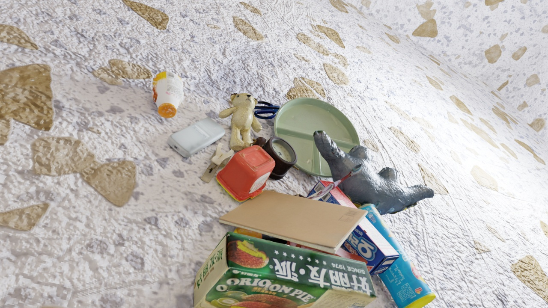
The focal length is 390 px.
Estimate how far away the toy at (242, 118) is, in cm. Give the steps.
Edges: (240, 93), (240, 150)
Physical span ≈ 12.6 cm
Span in the image = 150 − 93 = 57 px
Distance from the camera = focal length × physical span ÷ span in the image = 390 × 12.6 ÷ 57 = 86.2 cm
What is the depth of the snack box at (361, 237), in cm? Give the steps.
Edges: (310, 190), (384, 271)
Physical span ≈ 21.4 cm
Span in the image = √((384 − 310)² + (271 − 190)²) = 110 px
Distance from the camera = focal length × physical span ÷ span in the image = 390 × 21.4 ÷ 110 = 75.9 cm
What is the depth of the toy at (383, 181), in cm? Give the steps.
Edges: (313, 133), (421, 200)
Physical span ≈ 28.5 cm
Span in the image = √((421 − 313)² + (200 − 133)²) = 127 px
Distance from the camera = focal length × physical span ÷ span in the image = 390 × 28.5 ÷ 127 = 87.5 cm
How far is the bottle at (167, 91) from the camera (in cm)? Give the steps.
Edges: (165, 71), (167, 118)
Physical span ≈ 9.5 cm
Span in the image = √((167 − 165)² + (118 − 71)²) = 47 px
Distance from the camera = focal length × physical span ÷ span in the image = 390 × 9.5 ÷ 47 = 78.8 cm
